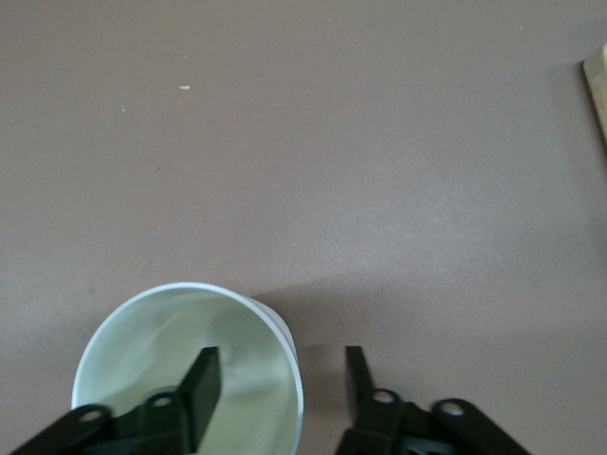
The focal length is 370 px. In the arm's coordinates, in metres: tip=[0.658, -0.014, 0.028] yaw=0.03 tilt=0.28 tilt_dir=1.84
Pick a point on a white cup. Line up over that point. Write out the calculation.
White cup: at (142, 351)
Going straight down, the gripper lands at: (288, 351)
Error right in the image: about -0.055 m
Error up in the image: about 0.008 m
Image right, in the arm's axes = (cos(yaw), sin(yaw)) = (cos(0.03), sin(0.03)) = (1.000, 0.030)
Image up, in the arm's axes = (-sin(yaw), cos(yaw)) = (-0.030, 1.000)
Move = error right * image right + error up * image up = -0.055 * (1.000, 0.030) + 0.008 * (-0.030, 1.000) = (-0.055, 0.006) m
Target = tip + move = (0.658, -0.014) + (-0.055, 0.006) = (0.603, -0.008) m
Distance to move = sqrt((-0.055)^2 + 0.006^2) = 0.055 m
Lined up to begin with (within 0.02 m)? 0.055 >= 0.02, so no
